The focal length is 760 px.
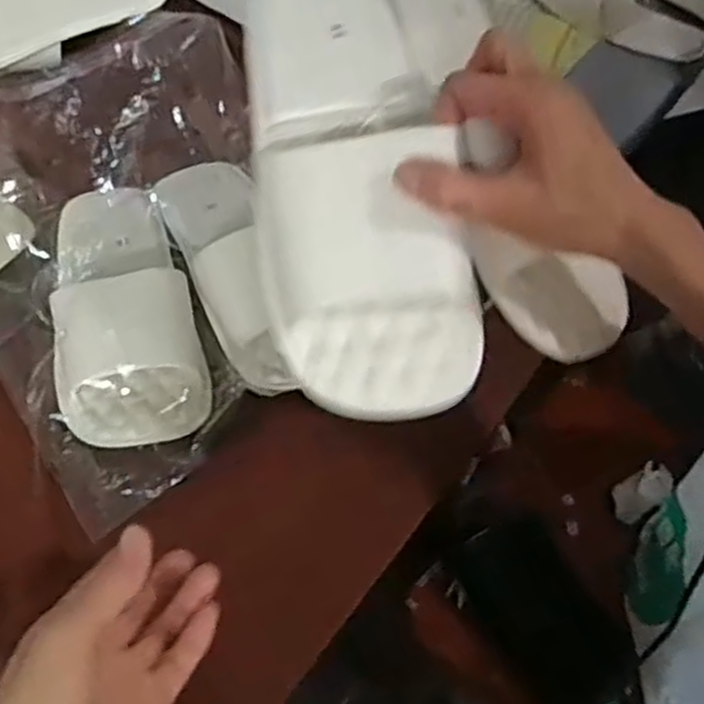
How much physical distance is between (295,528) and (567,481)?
0.480 meters

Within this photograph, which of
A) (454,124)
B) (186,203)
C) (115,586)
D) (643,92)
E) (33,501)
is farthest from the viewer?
(643,92)

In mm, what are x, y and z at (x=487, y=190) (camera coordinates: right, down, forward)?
(62, -74, 353)

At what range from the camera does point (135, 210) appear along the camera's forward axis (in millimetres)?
595

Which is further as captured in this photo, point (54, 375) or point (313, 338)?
point (54, 375)

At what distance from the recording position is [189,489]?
19.65 inches

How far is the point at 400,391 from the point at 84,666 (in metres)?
0.197

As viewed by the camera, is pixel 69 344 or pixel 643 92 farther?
pixel 643 92

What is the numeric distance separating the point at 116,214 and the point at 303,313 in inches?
10.09

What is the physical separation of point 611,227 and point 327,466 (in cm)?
25.5

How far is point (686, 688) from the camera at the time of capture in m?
0.718

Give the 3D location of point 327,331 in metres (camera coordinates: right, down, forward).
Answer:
(-0.013, -0.010, 0.398)

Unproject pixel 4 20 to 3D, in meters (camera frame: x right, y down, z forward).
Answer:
(-0.320, -0.304, 0.709)

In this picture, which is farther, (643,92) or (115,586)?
(643,92)

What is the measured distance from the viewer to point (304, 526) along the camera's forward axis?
50.9 cm

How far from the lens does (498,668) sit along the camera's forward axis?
0.791 m

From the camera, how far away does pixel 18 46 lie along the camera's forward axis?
69.8 centimetres

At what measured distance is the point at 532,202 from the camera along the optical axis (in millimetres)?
351

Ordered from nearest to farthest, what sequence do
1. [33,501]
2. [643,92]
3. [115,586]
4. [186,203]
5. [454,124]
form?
[115,586] → [454,124] → [33,501] → [186,203] → [643,92]

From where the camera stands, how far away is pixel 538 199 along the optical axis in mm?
350

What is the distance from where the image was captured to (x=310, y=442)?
520 millimetres

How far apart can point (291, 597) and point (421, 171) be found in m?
0.291

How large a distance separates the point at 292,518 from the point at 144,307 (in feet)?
0.568
